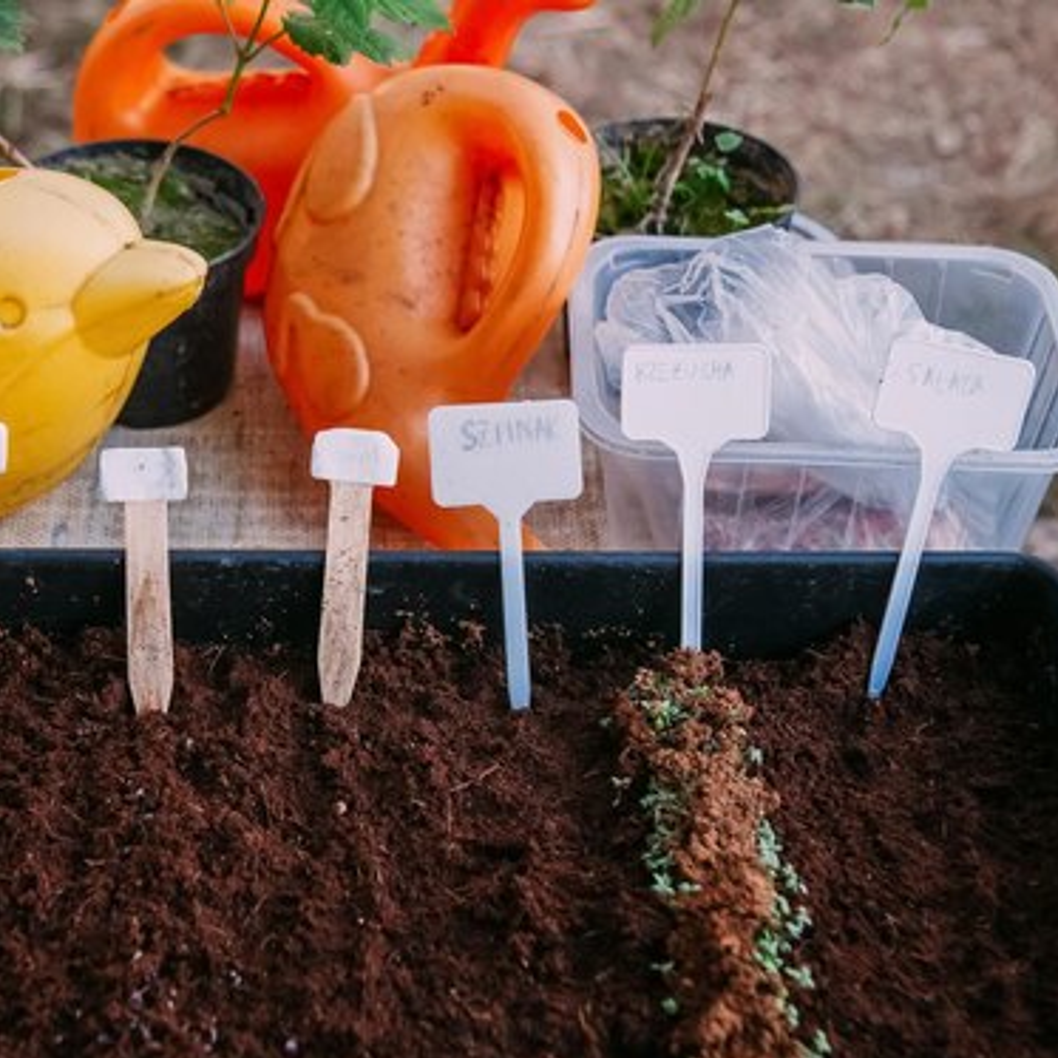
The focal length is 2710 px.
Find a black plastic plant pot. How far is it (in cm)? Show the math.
Pixel: (216, 313)
Edge pixels: (182, 146), (194, 418)
Size in pixels = sqrt((194 - 182)^2 + (418 - 146)^2) = 272 px
Physical size: about 10.4 cm
Depth = focal length * physical size / size in pixels = 2710 * 10.4 / 272 = 103.6 cm
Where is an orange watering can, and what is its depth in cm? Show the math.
Pixel: (426, 265)
Edge pixels: (381, 503), (494, 72)
Size in pixels = sqrt((494 - 381)^2 + (503 - 72)^2) = 446 px
Physical size: about 16.0 cm
Depth = focal length * physical size / size in pixels = 2710 * 16.0 / 446 = 97.2 cm
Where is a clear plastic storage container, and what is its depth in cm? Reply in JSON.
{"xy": [841, 472], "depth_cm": 93.9}
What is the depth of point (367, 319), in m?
0.97
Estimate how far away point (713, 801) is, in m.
0.85
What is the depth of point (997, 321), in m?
1.02
